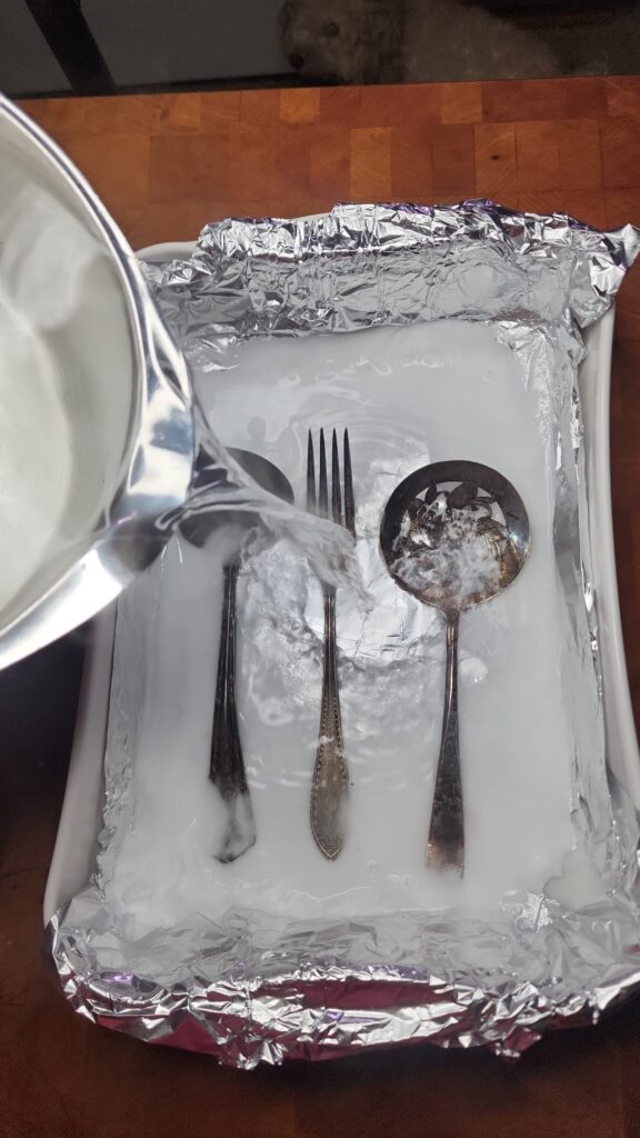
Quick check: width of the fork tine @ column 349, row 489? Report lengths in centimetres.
Maybe 0.3 cm.
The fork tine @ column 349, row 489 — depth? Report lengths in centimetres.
About 55.6 cm.
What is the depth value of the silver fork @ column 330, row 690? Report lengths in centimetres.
I'd estimate 53.7 cm.
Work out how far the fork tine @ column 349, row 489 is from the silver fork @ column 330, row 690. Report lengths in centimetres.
About 8.8 cm, straight-line.
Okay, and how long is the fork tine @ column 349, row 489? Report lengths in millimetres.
Around 46 mm long.
